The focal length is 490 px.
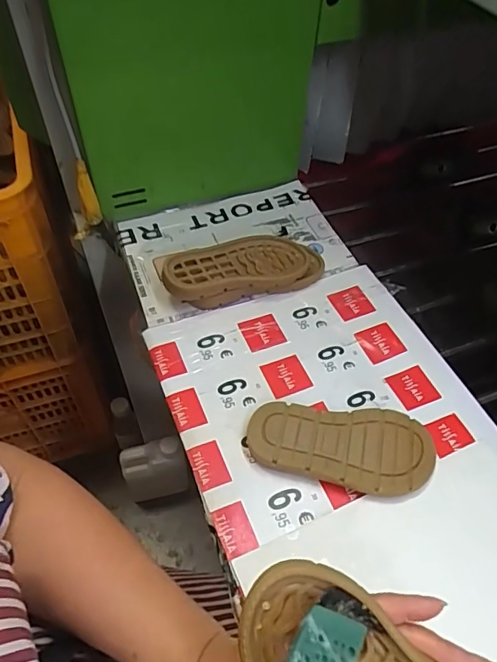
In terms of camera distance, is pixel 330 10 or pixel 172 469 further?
pixel 172 469

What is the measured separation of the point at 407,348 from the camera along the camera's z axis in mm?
480

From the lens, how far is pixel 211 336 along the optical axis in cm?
48.4

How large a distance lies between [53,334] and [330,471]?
657 millimetres

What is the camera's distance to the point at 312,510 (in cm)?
38.1

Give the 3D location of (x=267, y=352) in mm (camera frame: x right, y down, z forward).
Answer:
(19, 21, 479)

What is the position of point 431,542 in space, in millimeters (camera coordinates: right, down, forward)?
(137, 158, 365)

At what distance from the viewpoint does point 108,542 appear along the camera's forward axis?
32.2cm

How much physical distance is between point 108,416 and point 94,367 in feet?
0.571

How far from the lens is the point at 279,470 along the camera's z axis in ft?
1.285

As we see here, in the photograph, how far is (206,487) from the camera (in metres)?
0.388

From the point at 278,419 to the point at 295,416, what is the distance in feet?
0.047

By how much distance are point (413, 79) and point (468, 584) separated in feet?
1.928

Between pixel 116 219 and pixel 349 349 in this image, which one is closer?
pixel 349 349

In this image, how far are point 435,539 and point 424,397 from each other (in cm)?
12.9

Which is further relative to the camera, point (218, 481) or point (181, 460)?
point (181, 460)

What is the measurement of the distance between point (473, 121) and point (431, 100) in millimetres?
136

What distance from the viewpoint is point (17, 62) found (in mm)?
511

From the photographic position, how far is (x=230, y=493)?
386 millimetres

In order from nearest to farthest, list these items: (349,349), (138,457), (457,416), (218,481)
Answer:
(218,481) → (457,416) → (349,349) → (138,457)

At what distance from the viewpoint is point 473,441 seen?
16.68 inches

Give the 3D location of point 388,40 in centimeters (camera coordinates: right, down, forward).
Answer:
(15.9, -32.9, 55.2)

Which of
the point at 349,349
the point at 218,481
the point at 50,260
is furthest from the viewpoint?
the point at 50,260
